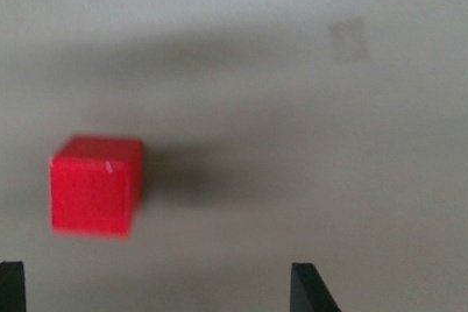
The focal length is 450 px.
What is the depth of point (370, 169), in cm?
32.2
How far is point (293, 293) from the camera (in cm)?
14.6
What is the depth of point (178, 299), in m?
0.351
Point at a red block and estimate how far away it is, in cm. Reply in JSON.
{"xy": [94, 170], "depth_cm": 27.9}
